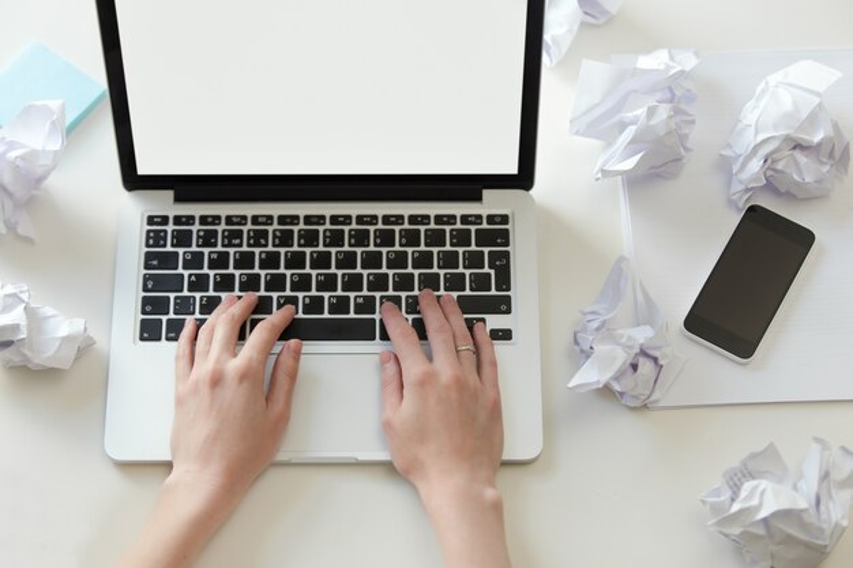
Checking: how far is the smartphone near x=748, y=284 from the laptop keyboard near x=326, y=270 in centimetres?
About 31.9 cm.
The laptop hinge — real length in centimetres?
About 23.1 cm.
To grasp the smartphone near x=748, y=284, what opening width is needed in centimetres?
About 5.8 cm.
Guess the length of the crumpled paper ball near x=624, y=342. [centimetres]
About 10.6 cm.
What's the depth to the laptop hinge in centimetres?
About 114.8 cm.
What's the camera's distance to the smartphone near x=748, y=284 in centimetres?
About 114.8 cm.
